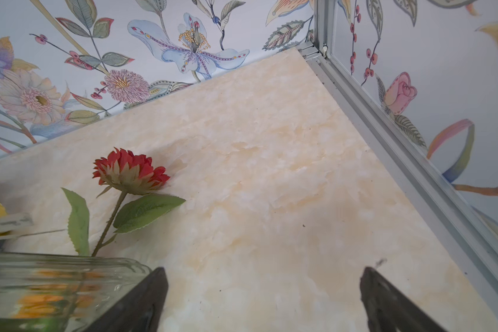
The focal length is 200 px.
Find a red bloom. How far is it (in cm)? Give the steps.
Pixel: (125, 171)
Opposite edges: (126, 191), (136, 155)
Span in the image = √((136 - 126)² + (191 - 155)²) = 37 px
Actual span ≈ 5.2 cm
Distance = focal length · actual span / span in the image = 200 · 5.2 / 37 = 28.1 cm
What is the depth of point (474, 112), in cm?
21.7
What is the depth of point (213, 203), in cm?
28.0
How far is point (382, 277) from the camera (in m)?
0.08
